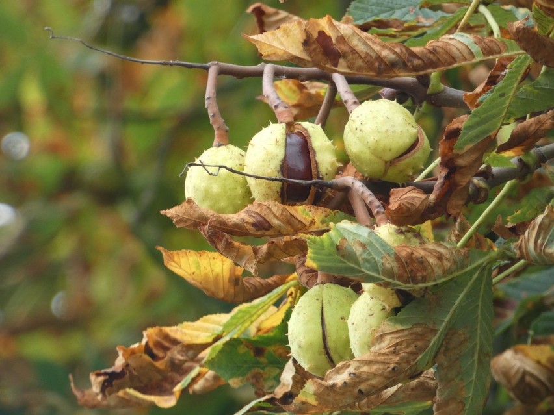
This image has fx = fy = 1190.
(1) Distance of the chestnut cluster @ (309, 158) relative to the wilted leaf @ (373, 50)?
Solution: ~2.7 in
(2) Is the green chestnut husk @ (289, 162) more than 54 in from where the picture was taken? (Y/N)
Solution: N
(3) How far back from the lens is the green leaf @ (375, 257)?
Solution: ~23.6 in
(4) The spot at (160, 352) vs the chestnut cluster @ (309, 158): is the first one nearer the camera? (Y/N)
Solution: N
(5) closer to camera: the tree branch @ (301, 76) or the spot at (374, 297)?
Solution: The spot at (374, 297)
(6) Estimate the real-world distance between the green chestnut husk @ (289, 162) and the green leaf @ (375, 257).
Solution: ~3.8 in
